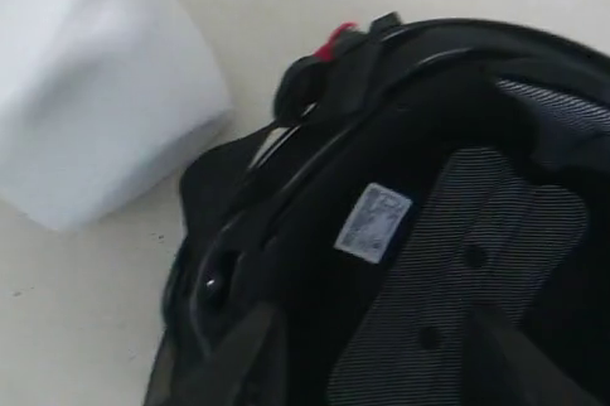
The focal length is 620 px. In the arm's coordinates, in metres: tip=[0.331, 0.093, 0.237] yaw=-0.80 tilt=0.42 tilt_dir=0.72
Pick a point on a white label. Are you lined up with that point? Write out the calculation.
White label: at (374, 222)
Going straight down, the gripper lands at: (359, 268)
Gap right in the image ≈ 0.007 m
Gap up in the image ≈ 0.024 m
Image right, in the arm's axes = (cos(yaw), sin(yaw)) = (cos(-0.80), sin(-0.80)) = (0.697, -0.717)
Image up, in the arm's axes = (-sin(yaw), cos(yaw)) = (0.717, 0.697)
Move = gap right × image right + gap up × image up = 0.007 × (0.697, -0.717) + 0.024 × (0.717, 0.697) = (0.022, 0.012) m
Target = tip + move = (0.331, 0.093) + (0.022, 0.012) = (0.353, 0.105) m
Length of the move = √(0.022² + 0.012²) = 0.025 m
Lined up (within 0.02 m)? 0.025 ≥ 0.02, so no
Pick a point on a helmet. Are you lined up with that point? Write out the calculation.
Helmet: at (582, 233)
Going straight down, the gripper lands at: (359, 268)
Gap right in the image ≈ 0.108 m
Gap up in the image ≈ 0.021 m
Image right, in the arm's axes = (cos(yaw), sin(yaw)) = (cos(-0.80), sin(-0.80)) = (0.697, -0.717)
Image up, in the arm's axes = (-sin(yaw), cos(yaw)) = (0.717, 0.697)
Move = gap right × image right + gap up × image up = 0.108 × (0.697, -0.717) + 0.021 × (0.717, 0.697) = (0.090, -0.063) m
Target = tip + move = (0.331, 0.093) + (0.090, -0.063) = (0.421, 0.030) m
Length of the move = √(0.090² + (-0.063)²) = 0.110 m
Lined up (within 0.02 m)? 0.110 ≥ 0.02, so no
